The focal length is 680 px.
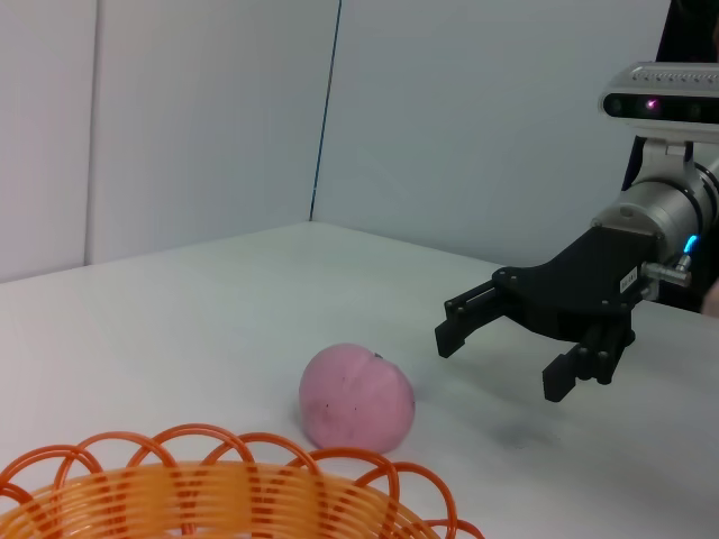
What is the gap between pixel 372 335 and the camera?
0.528 m

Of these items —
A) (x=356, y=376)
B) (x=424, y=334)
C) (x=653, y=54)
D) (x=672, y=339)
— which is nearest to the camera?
(x=356, y=376)

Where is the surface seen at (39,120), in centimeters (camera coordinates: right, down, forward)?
(-23.0, -11.3, 51.0)

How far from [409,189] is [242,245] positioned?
227mm

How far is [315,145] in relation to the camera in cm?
85.3

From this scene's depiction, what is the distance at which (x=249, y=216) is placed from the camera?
2.550 feet

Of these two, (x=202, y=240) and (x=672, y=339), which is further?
(x=202, y=240)

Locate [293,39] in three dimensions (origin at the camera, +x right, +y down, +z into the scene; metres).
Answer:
(-0.063, -0.255, 0.752)

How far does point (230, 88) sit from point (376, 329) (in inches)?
11.97

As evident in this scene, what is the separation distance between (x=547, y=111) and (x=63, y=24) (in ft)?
1.629

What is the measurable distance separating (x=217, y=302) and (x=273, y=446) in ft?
0.726

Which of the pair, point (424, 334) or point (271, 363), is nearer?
point (271, 363)

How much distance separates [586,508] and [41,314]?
1.208 feet

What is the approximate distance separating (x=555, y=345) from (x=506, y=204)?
0.899 ft

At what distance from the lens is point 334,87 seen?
847mm

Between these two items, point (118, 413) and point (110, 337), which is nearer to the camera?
point (118, 413)

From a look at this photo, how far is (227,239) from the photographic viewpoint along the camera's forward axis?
75.3 cm

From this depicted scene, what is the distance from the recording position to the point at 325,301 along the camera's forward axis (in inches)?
23.26

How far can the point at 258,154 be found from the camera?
0.757 m

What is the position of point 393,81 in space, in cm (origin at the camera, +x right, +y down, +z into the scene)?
(5.0, -22.8, 81.7)

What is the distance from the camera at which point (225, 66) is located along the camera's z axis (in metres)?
0.669

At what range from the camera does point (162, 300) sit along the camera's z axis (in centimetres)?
53.8

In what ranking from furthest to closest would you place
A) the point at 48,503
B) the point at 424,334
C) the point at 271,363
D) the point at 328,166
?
the point at 328,166
the point at 424,334
the point at 271,363
the point at 48,503
